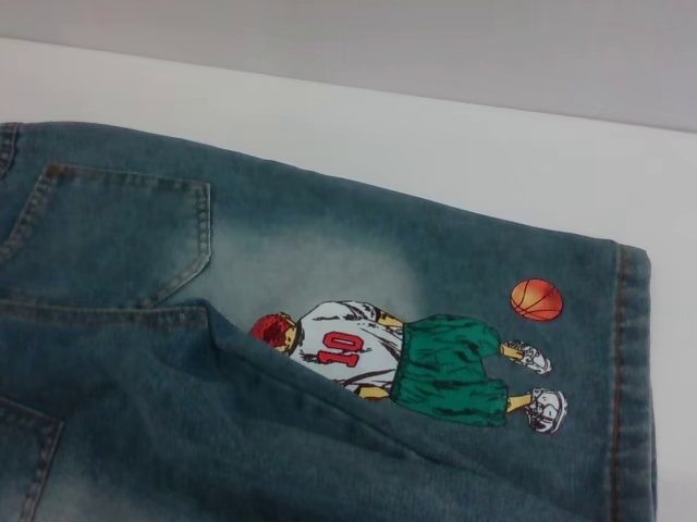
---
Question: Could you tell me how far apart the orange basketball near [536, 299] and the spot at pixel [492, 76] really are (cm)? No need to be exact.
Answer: 16

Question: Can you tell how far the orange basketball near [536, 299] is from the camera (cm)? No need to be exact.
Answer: 35

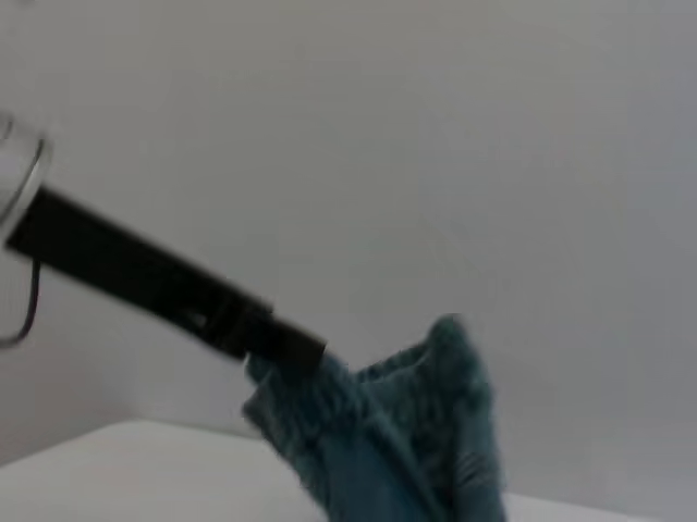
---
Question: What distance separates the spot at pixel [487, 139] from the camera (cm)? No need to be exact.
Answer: 42

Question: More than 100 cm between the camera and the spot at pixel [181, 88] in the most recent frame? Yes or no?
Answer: No.

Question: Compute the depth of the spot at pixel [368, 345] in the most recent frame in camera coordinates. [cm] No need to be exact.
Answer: 50

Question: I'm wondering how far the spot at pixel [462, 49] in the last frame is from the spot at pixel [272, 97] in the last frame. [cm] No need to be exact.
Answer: 14

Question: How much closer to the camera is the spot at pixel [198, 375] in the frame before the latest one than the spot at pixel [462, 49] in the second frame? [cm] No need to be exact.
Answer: 10

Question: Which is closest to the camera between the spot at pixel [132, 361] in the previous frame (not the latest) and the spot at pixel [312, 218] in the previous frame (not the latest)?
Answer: spot at pixel [132, 361] in the previous frame (not the latest)

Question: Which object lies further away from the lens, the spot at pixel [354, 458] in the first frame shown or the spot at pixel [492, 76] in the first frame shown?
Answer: spot at pixel [492, 76] in the first frame shown

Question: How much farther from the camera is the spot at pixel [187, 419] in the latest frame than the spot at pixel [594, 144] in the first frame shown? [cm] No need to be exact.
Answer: 21

